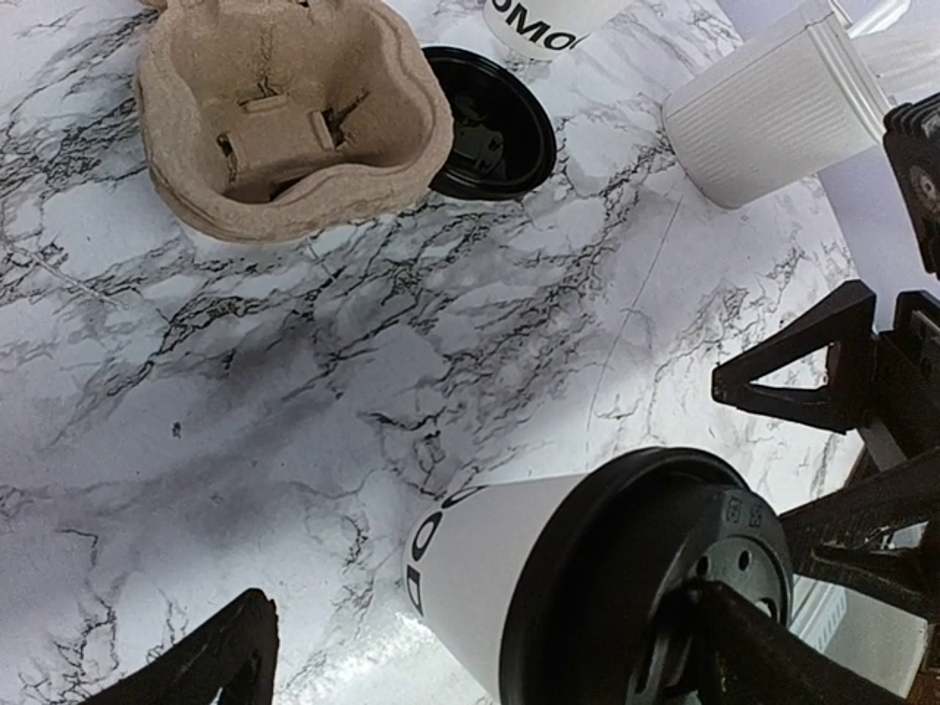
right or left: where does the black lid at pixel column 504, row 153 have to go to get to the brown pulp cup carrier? Left
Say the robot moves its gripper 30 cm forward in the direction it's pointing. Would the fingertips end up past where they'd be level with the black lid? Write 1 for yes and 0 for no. 1
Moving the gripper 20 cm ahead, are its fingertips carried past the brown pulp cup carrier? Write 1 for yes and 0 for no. 1
